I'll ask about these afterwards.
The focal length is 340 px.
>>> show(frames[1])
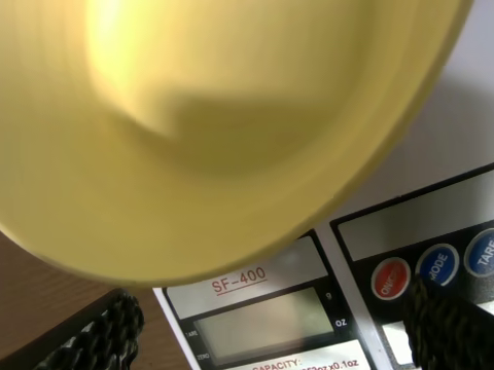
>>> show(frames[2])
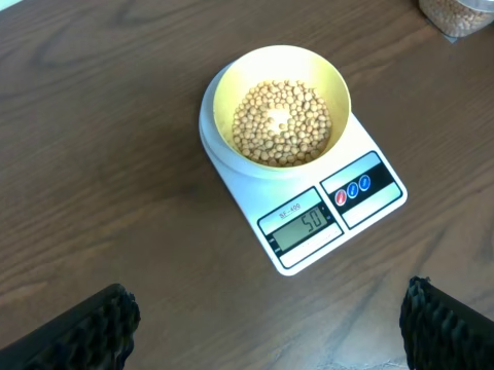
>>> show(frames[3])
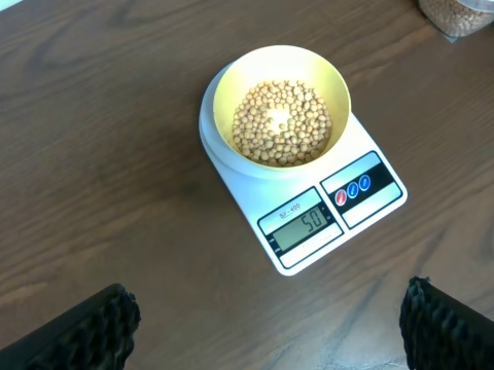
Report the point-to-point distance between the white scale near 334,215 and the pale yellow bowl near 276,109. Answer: around 4.6 inches
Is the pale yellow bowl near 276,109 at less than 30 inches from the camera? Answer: yes
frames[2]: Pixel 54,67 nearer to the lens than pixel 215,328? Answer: no
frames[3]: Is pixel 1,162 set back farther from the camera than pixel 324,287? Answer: yes
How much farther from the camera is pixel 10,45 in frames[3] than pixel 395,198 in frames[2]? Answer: 4.4 inches
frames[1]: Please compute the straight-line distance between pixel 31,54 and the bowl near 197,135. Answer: around 2.0 inches
